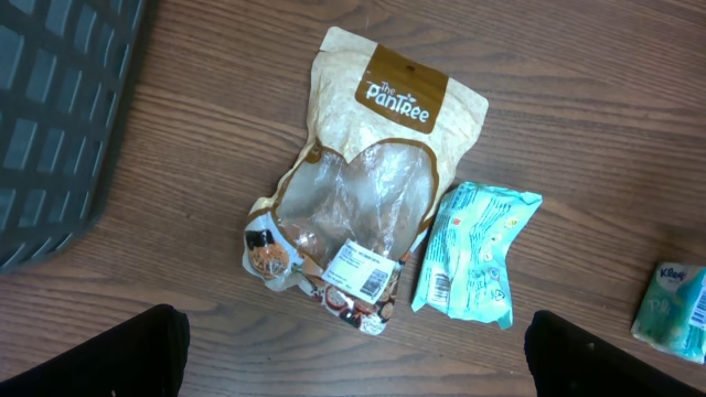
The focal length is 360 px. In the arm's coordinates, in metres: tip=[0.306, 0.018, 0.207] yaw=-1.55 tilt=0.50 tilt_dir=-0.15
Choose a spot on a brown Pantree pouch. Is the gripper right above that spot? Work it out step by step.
Brown Pantree pouch: pixel (334, 232)
Where the gripper would land: (330, 251)
Error right in the image ≈ 0.003 m
Error up in the image ≈ 0.016 m
Image right, in the arm's axes = (cos(yaw), sin(yaw)) = (cos(-1.55), sin(-1.55)) = (0.021, -1.000)
Image up, in the arm's axes = (-sin(yaw), cos(yaw)) = (1.000, 0.021)
Move = error right × image right + error up × image up = 0.003 × (0.021, -1.000) + 0.016 × (1.000, 0.021) = (0.016, -0.003) m
Target = tip + move = (0.306, 0.018) + (0.016, -0.003) = (0.322, 0.015) m
Length of the move = √(0.016² + (-0.003)²) = 0.016 m
Lined up (within 0.02 m)? 0.016 < 0.02, so yes
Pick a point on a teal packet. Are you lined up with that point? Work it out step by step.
Teal packet: pixel (487, 211)
Where the gripper would land: (330, 251)
Error right in the image ≈ 0.124 m
Error up in the image ≈ 0.033 m
Image right, in the arm's axes = (cos(yaw), sin(yaw)) = (cos(-1.55), sin(-1.55)) = (0.021, -1.000)
Image up, in the arm's axes = (-sin(yaw), cos(yaw)) = (1.000, 0.021)
Move = error right × image right + error up × image up = 0.124 × (0.021, -1.000) + 0.033 × (1.000, 0.021) = (0.036, -0.123) m
Target = tip + move = (0.306, 0.018) + (0.036, -0.123) = (0.342, -0.105) m
Length of the move = √(0.036² + (-0.123)²) = 0.128 m
Lined up (within 0.02 m)? 0.128 ≥ 0.02, so no
